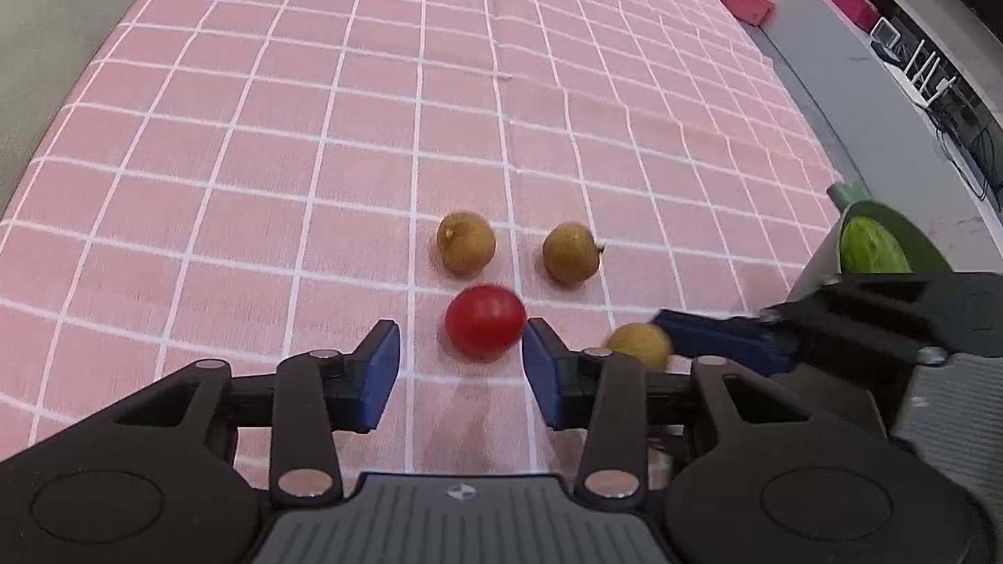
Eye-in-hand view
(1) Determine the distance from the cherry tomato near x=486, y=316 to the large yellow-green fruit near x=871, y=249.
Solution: About 16.5 cm.
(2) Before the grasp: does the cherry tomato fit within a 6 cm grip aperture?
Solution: yes
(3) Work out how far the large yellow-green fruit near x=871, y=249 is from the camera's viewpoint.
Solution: Roughly 16.9 cm.
